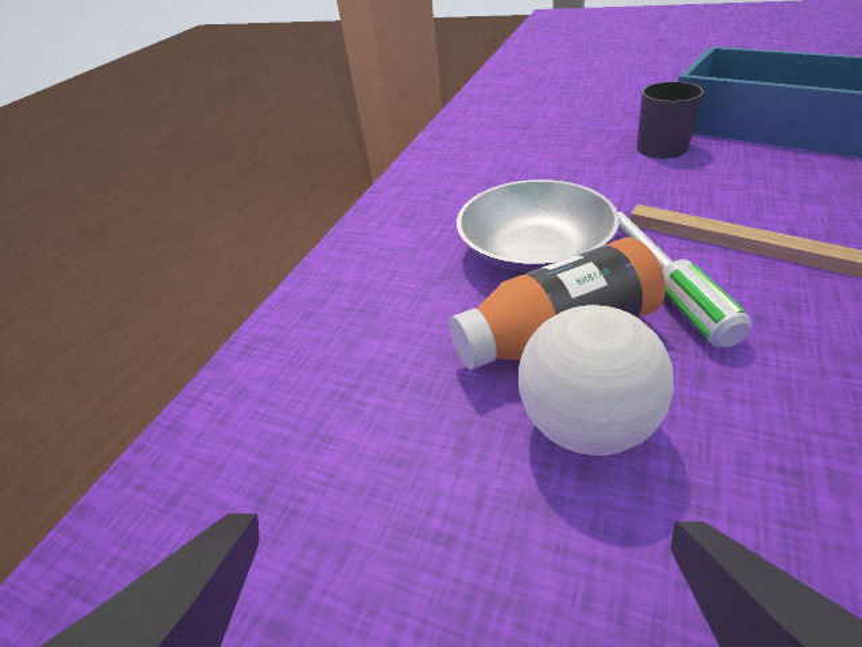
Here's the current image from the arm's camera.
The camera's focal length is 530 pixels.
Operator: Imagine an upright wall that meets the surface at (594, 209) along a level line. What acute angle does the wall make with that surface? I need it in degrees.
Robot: 36
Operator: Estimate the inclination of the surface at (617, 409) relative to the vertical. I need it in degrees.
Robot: 27
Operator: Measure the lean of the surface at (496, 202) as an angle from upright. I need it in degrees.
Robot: 37
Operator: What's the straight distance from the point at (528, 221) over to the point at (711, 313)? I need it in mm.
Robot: 157
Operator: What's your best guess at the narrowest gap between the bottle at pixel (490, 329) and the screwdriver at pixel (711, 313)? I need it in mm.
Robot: 13
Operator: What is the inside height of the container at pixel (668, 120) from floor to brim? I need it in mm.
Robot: 45
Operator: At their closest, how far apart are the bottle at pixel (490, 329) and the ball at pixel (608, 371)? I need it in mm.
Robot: 5
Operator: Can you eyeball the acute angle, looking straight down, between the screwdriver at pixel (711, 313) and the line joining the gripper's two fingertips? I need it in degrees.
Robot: 77
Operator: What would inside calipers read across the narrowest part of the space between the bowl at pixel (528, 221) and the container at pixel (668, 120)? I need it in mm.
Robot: 115
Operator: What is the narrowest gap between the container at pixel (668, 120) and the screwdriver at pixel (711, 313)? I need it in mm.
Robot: 121
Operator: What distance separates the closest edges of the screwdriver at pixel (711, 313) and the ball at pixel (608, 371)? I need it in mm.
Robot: 54
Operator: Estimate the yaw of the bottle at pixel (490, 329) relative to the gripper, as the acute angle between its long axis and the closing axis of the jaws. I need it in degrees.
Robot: 24
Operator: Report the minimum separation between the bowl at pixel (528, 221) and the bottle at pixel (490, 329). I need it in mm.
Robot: 7
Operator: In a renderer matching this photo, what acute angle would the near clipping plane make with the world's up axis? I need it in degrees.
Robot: 41
